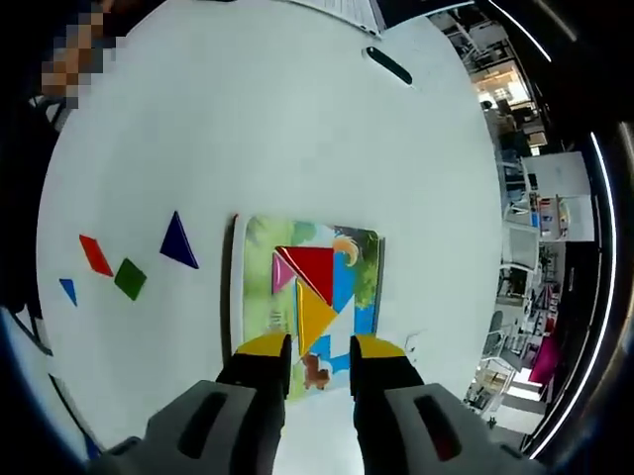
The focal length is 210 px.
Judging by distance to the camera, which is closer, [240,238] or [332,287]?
[240,238]

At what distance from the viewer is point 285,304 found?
189 millimetres

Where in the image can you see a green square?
(130, 278)

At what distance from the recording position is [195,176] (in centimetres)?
17.1

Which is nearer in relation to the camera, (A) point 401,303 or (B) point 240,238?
(B) point 240,238

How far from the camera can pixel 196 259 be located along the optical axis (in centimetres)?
17.3

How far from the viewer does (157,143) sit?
14.8 centimetres

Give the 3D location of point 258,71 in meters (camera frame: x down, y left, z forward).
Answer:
(-0.211, 0.077, 0.193)

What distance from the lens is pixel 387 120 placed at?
0.963 ft

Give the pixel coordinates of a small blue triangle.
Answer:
(67, 289)

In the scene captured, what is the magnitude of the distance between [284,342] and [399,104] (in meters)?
0.41

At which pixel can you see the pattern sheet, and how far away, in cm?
(256, 297), 17.6 cm

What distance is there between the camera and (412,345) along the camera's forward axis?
1.036 ft

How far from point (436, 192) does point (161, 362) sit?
49.4cm

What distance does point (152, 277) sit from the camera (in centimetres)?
15.0

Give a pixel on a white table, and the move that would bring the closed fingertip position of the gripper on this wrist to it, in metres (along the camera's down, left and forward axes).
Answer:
(248,119), offset (-0.186, 0.089, 0.065)

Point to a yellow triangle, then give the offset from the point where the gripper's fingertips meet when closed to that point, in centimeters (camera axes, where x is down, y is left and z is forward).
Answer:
(315,319), offset (2.6, 1.5, 7.5)

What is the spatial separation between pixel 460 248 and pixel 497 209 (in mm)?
455

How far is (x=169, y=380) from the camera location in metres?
0.15

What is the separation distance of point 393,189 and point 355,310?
18.2 cm

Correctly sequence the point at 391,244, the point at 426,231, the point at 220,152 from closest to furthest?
the point at 220,152
the point at 391,244
the point at 426,231

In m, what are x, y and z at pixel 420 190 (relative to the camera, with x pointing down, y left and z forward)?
(-0.083, -0.174, 0.325)

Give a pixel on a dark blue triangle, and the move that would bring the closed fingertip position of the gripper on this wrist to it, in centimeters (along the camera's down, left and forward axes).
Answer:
(178, 240), offset (-5.3, 14.3, 3.7)
